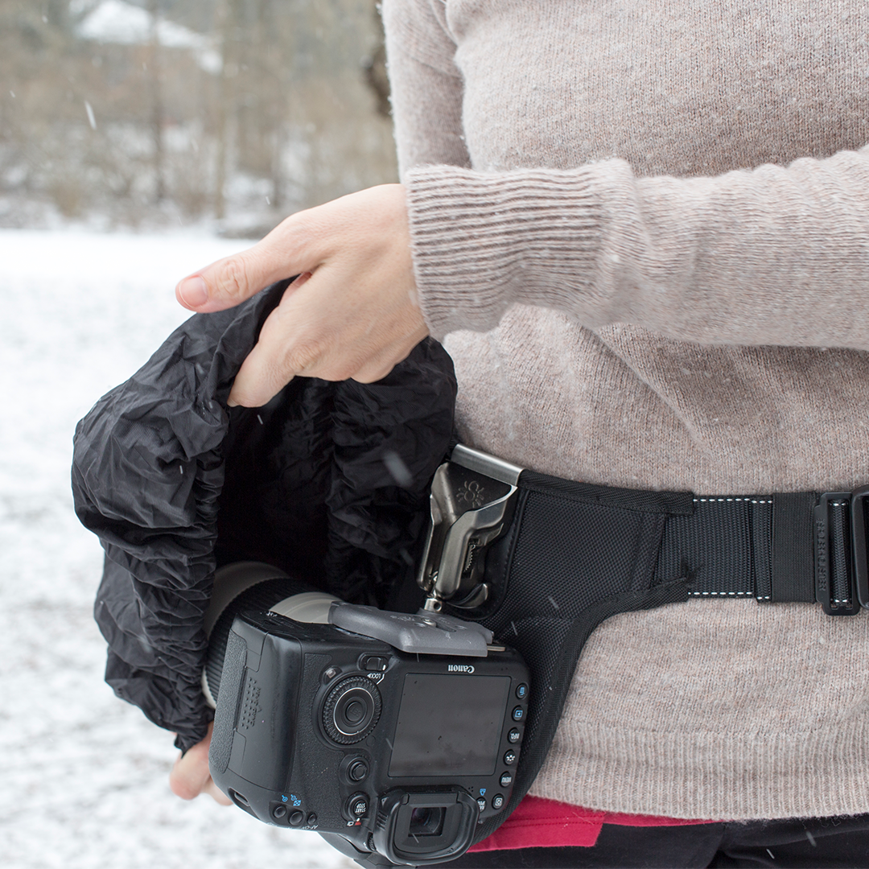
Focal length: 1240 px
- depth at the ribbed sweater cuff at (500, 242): 52.0 cm
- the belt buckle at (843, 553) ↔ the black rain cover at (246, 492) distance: 31.6 cm
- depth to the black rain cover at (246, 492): 68.7 cm
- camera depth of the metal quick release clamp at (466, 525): 64.8 cm
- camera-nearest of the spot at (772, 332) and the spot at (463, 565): the spot at (772, 332)
